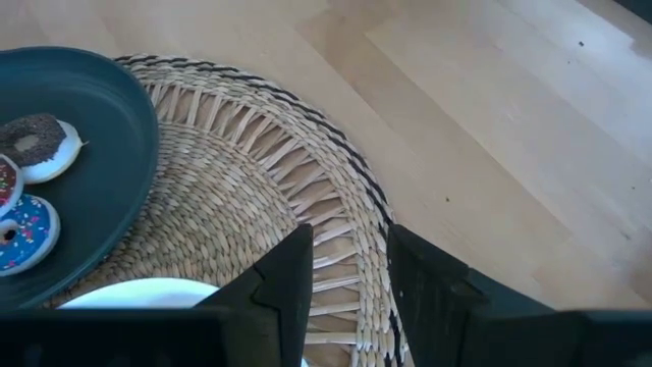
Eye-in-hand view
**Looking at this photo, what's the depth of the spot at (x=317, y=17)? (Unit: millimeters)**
313

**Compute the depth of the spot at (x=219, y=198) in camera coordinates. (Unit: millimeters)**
229

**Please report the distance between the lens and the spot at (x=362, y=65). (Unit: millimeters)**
289

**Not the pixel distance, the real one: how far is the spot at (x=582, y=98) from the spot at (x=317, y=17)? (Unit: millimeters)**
246

